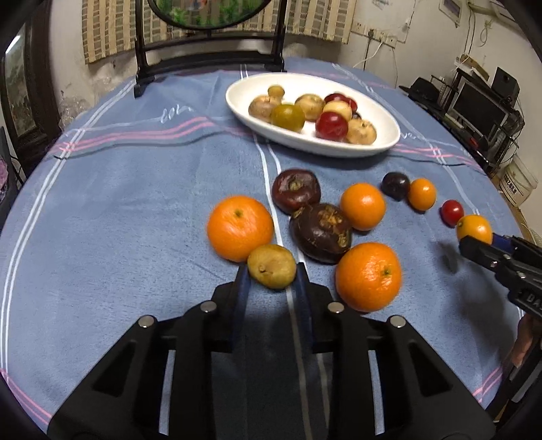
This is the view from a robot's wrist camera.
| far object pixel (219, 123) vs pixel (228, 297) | pixel (219, 123) |
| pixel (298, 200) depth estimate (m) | 0.162 |
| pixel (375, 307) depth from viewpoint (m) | 0.105 |
